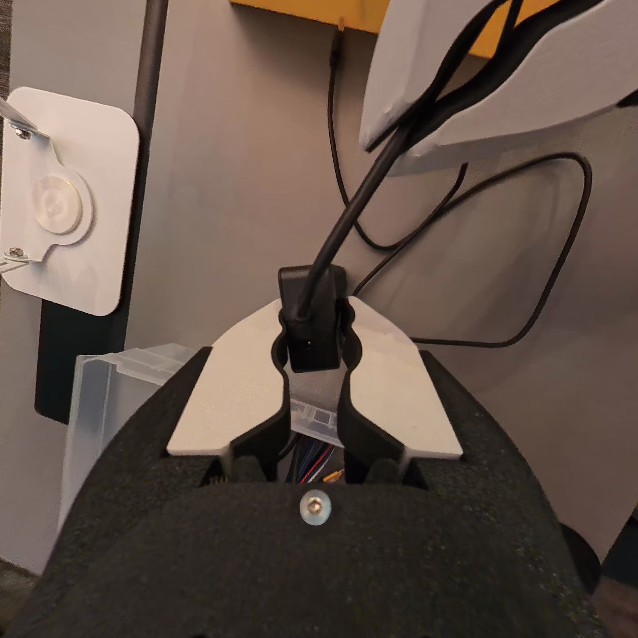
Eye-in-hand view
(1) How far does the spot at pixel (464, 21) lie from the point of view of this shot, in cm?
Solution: 5.7 centimeters
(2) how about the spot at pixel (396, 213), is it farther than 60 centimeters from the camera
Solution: No
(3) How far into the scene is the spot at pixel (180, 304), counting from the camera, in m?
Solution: 0.306 meters
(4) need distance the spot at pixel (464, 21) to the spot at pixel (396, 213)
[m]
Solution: 0.209 meters
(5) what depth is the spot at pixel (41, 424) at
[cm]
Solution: 36.3 centimeters
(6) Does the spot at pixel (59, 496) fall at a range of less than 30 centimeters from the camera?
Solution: No
